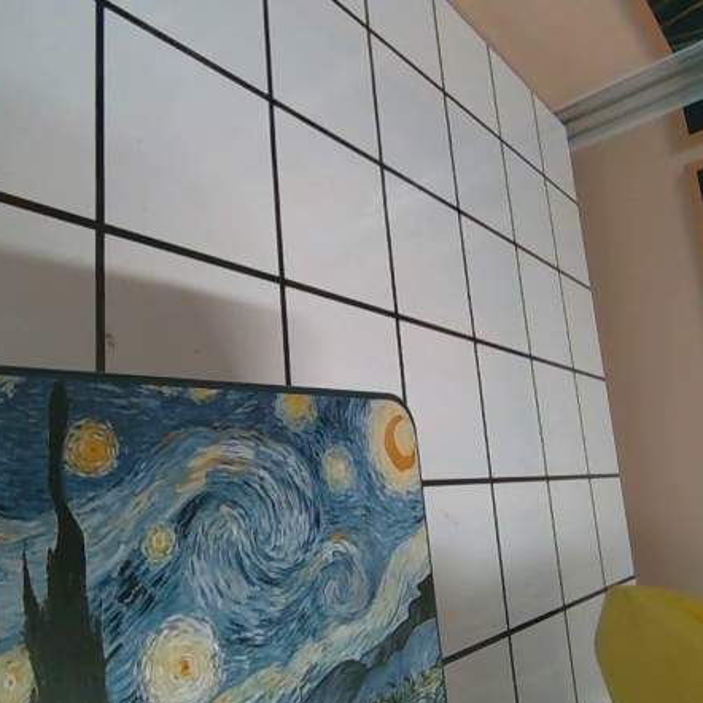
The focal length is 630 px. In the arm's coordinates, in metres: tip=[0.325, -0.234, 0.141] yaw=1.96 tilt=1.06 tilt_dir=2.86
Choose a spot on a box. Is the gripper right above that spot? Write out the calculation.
Box: at (186, 573)
Going straight down, the gripper lands at: (88, 602)
Gap right in the picture ~ 0.026 m
Gap up in the picture ~ 0.006 m
Picture right, in the arm's axes = (cos(yaw), sin(yaw)) = (cos(1.96), sin(1.96)) = (-0.379, 0.925)
Picture up, in the arm's axes = (-sin(yaw), cos(yaw)) = (-0.925, -0.379)
Move = gap right * picture right + gap up * picture up = 0.026 * (-0.379, 0.925) + 0.006 * (-0.925, -0.379) = (-0.015, 0.022) m
Target = tip + move = (0.325, -0.234) + (-0.015, 0.022) = (0.310, -0.212) m
Length of the move = sqrt((-0.015)**2 + 0.022**2) = 0.027 m
Lined up (within 0.02 m)? 0.027 >= 0.02, so no
